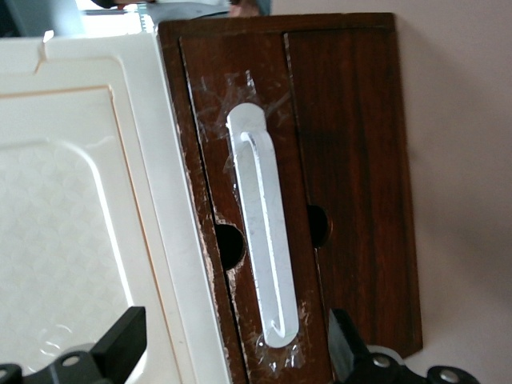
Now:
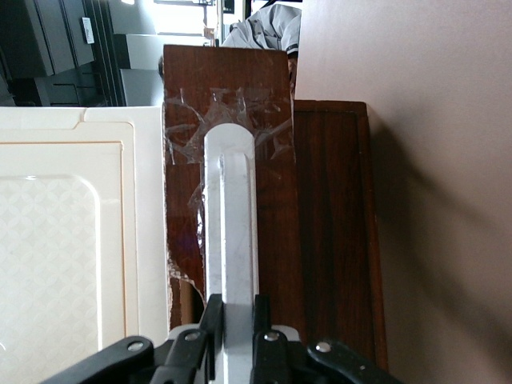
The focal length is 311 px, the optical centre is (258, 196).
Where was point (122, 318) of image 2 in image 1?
[158, 299]
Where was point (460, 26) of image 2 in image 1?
out of view
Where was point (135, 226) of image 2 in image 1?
[150, 193]
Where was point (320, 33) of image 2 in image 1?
out of view
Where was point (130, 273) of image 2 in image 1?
[155, 248]
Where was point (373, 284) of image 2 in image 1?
[405, 216]
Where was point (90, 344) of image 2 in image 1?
hidden
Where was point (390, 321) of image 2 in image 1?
[423, 248]
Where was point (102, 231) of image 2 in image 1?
[110, 206]
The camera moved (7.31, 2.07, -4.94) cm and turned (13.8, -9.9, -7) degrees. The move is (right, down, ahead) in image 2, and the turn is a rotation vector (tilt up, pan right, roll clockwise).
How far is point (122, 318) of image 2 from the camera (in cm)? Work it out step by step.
Same point in image 1: (158, 299)
Lens distortion: small
Corrected for the turn = (158, 299) rotated by (-13.8, 9.9, 7) degrees = (190, 373)
Disparity in x = 190 - 122 = 68 px
Pixels from centre = 190 - 258 = -68 px
Depth = (focal length * move right - pixels from centre * move ahead) / disparity = (311 * 7.31 - (-68) * (-4.94)) / 68 = (2273.41 - 335.92) / 68 = 1937.49 / 68 = 28.5 cm
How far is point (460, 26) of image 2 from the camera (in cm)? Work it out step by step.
Same point in image 1: out of view, so can't triangulate
Depth: about 20.1 cm
